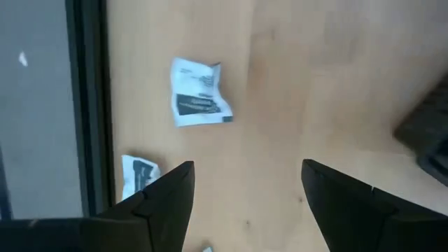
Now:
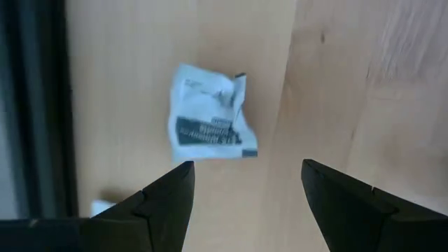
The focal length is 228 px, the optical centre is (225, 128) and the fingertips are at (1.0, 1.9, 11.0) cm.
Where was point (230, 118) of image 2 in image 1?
[211, 93]
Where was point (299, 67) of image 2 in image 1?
[258, 57]
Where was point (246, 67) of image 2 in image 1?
[219, 58]
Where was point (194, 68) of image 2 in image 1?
[185, 60]
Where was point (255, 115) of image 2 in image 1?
[229, 91]
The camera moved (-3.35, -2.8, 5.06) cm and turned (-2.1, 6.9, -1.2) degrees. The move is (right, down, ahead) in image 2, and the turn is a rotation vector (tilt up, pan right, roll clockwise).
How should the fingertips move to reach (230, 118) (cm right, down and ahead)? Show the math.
In image 1: (211, 93)
Lens distortion: small
Corrected for the turn = (211, 93) rotated by (2.1, -6.9, 1.2) degrees = (184, 83)
Parallax in x = 184 − 230 = -46 px
Pixels from centre = 184 − 225 = -41 px
Depth = (focal length × move right − pixels from centre × move ahead) / parallax = (228 × (-3.35) − (-41) × 5.06) / (-46) = (-763.8 − (-207.46)) / (-46) = -556.34 / (-46) = 12.1 cm
Right of the camera = (x − centre x) × depth / focal length = (230 − 225) × 12.1 / 228 = 0.3 cm
Down from the camera = (y − centre y) × depth / focal length = (118 − 128) × 12.1 / 228 = -0.5 cm
From the fingertips = (right, down, depth) − fingertips = (0.3, -0.5, 12.1) − (1.0, 1.9, 11.0) = (-0.7, -2.4, 1.1) cm
Would closing now pinch that exact spot? no
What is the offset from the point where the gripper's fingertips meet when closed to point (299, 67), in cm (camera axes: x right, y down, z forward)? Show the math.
In image 1: (258, 57)
Lens distortion: small
Corrected for the turn = (258, 57) rotated by (2.1, -6.9, 1.2) degrees = (232, 49)
Parallax in x = 232 − 299 = -67 px
Pixels from centre = 232 − 225 = 7 px
Depth = (focal length × move right − pixels from centre × move ahead) / parallax = (228 × (-3.35) − 7 × 5.06) / (-67) = (-763.8 − 35.42) / (-67) = -799.22 / (-67) = 11.9 cm
Right of the camera = (x − centre x) × depth / focal length = (299 − 225) × 11.9 / 228 = 3.9 cm
Down from the camera = (y − centre y) × depth / focal length = (67 − 128) × 11.9 / 228 = -3.2 cm
From the fingertips = (right, down, depth) − fingertips = (3.9, -3.2, 11.9) − (1.0, 1.9, 11.0) = (2.9, -5.1, 0.9) cm
Would closing now pinch that exact spot? no
